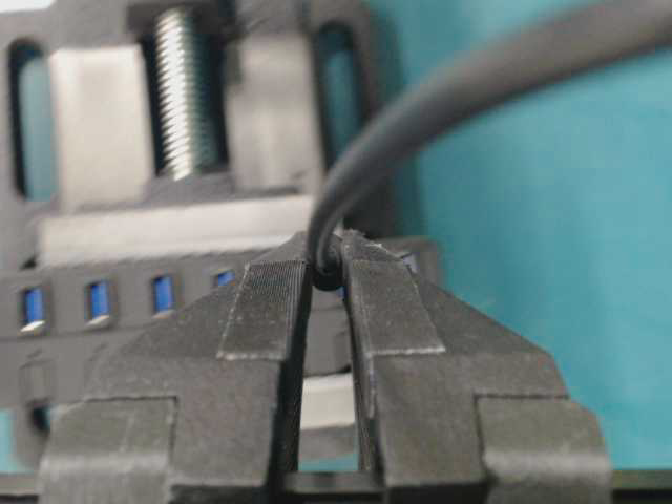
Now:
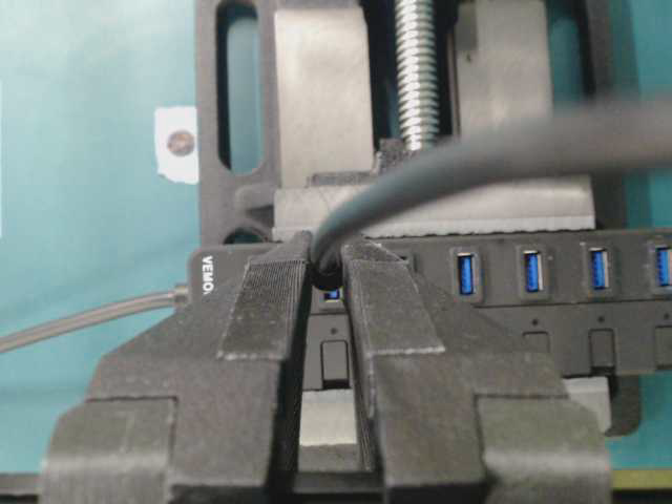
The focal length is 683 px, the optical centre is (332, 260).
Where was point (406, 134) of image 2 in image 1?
[172, 164]
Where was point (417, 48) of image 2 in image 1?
[184, 82]
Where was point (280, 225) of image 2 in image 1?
[53, 250]
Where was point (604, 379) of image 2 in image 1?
[352, 376]
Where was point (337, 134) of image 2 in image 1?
[117, 164]
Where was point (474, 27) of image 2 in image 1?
[243, 63]
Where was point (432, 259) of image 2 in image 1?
[192, 276]
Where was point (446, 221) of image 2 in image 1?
[206, 240]
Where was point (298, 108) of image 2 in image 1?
[79, 141]
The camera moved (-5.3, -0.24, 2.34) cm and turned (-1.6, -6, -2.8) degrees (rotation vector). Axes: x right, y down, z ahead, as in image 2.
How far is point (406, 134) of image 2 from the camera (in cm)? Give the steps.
In image 1: (172, 164)
Lens distortion: small
With the camera's turn undone = (172, 164) rotated by (1.6, 6, 2.8) degrees = (251, 141)
Disparity in x = 251 - 406 = -155 px
Pixels from centre = 251 - 332 = -81 px
Depth = (focal length * move right - pixels from centre * move ahead) / disparity = (683 * (-5.3) - (-81) * 2.34) / (-155) = (-3619.9 - (-189.54)) / (-155) = -3430.36 / (-155) = 22.1 cm
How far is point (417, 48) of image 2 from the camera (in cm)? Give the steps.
In image 1: (184, 82)
Lens distortion: small
With the camera's turn undone = (184, 82) rotated by (1.6, 6, 2.8) degrees = (266, 59)
Disparity in x = 266 - 417 = -151 px
Pixels from centre = 266 - 332 = -66 px
Depth = (focal length * move right - pixels from centre * move ahead) / disparity = (683 * (-5.3) - (-66) * 2.34) / (-151) = (-3619.9 - (-154.44)) / (-151) = -3465.46 / (-151) = 23.0 cm
